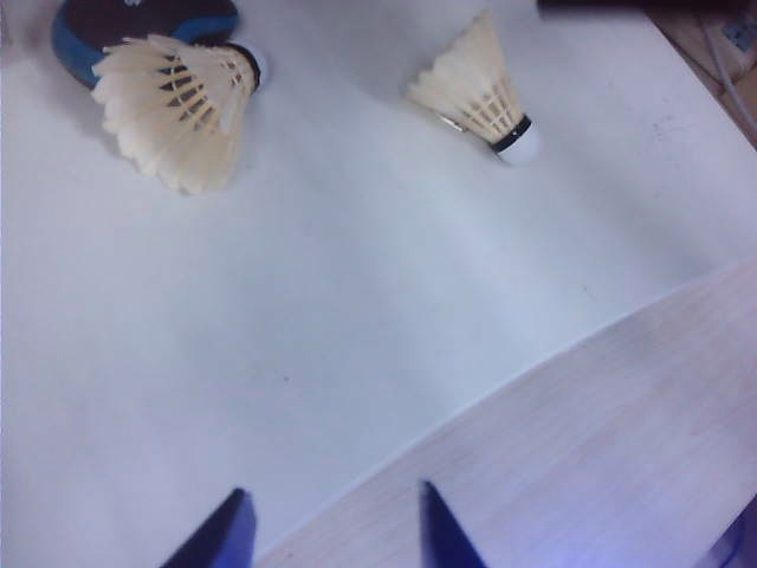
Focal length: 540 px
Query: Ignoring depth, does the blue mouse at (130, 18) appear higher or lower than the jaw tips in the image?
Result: Higher.
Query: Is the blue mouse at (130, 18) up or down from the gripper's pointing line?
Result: Up.
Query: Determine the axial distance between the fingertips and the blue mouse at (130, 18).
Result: Approximately 20.0 cm.
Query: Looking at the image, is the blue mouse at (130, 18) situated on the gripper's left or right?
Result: Left.
